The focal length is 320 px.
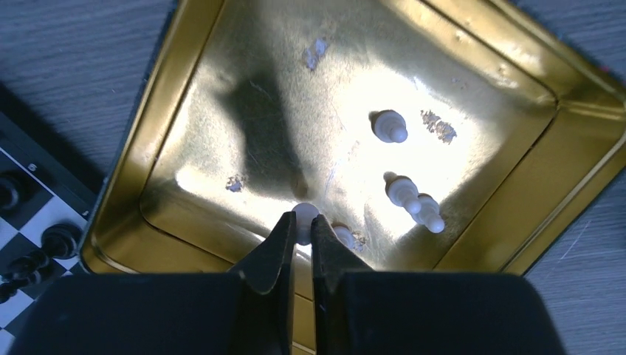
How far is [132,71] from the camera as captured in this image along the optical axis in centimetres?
15.7

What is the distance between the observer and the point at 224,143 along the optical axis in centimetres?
16.6

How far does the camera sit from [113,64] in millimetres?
156

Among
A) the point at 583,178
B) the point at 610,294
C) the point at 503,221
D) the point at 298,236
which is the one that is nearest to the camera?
the point at 298,236

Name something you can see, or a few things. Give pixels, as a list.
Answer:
- gold tin (133, 185)

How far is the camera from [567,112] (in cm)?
15.4

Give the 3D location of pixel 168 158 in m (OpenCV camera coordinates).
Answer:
(-0.074, -0.012, 0.168)

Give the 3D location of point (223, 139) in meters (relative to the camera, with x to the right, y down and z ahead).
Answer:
(-0.044, -0.022, 0.165)

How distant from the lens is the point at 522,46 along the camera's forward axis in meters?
0.13

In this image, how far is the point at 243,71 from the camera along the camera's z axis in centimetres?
15.4

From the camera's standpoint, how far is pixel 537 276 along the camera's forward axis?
0.20m

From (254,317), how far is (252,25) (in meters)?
0.14

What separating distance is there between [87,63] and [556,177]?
23.0 cm

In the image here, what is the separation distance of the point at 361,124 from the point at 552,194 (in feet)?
0.30

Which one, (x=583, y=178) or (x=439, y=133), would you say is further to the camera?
(x=439, y=133)

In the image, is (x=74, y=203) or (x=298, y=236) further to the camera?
(x=74, y=203)

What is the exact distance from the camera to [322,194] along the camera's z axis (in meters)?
0.18

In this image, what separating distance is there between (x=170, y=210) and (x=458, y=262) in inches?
6.37
